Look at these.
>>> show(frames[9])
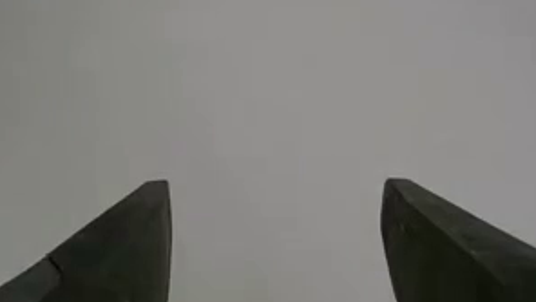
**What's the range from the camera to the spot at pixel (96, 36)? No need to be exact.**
24 cm

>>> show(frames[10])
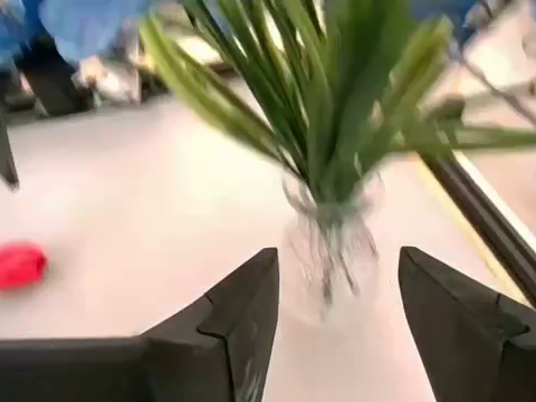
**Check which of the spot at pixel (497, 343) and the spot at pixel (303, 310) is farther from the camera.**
the spot at pixel (303, 310)

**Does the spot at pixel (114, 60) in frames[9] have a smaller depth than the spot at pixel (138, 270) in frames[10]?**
yes

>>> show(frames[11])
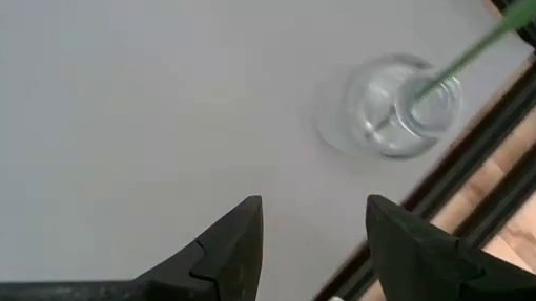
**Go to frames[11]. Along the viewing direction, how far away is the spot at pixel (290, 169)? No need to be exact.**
28 cm

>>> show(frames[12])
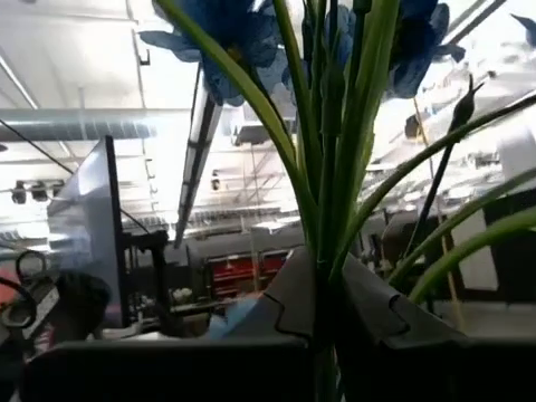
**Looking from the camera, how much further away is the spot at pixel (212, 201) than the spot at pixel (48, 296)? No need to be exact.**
382 cm

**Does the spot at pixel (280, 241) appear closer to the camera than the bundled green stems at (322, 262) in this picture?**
no

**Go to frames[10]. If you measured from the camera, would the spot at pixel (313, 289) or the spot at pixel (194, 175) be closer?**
the spot at pixel (313, 289)

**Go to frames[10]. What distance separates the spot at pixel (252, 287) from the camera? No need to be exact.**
8 cm

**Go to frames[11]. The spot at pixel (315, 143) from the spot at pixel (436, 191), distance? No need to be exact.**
11 cm

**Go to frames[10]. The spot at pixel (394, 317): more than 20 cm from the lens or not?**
yes

